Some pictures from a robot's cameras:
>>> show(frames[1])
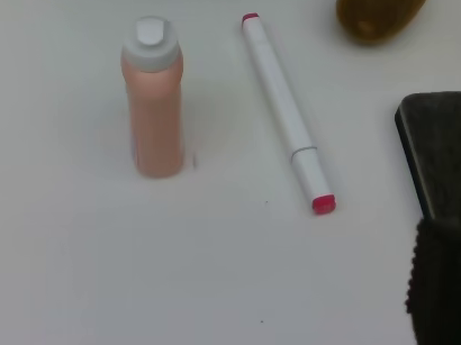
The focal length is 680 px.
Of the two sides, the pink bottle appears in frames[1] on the left.
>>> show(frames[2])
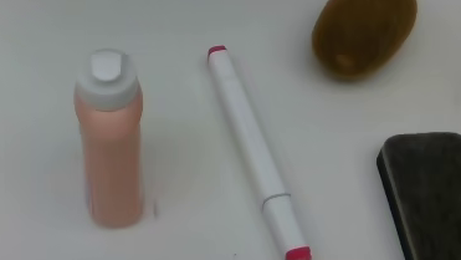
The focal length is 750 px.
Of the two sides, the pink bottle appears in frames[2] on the left.
